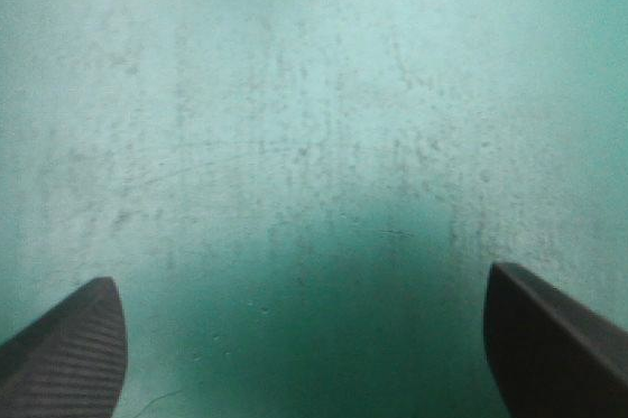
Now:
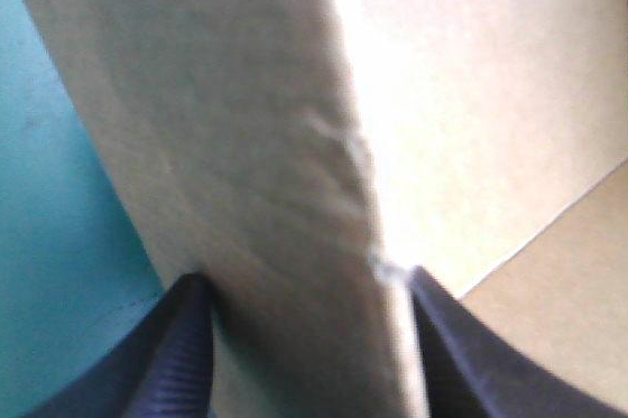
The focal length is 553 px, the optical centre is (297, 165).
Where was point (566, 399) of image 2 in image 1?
on the gripper
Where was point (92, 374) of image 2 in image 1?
on the gripper
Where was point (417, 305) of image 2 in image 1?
on the gripper
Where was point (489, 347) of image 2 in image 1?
on the gripper
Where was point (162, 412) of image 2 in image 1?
on the gripper
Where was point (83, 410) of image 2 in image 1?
on the gripper
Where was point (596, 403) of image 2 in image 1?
on the gripper
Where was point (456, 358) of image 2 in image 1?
on the gripper
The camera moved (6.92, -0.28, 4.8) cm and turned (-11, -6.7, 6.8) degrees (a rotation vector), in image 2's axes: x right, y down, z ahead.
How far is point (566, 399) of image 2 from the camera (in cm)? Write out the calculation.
Match in image 1: it moves with the camera, so can't triangulate
Depth by eye ≈ 6.9 cm
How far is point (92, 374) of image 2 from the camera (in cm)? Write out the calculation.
Match in image 1: it moves with the camera, so can't triangulate
Depth by eye ≈ 8.0 cm
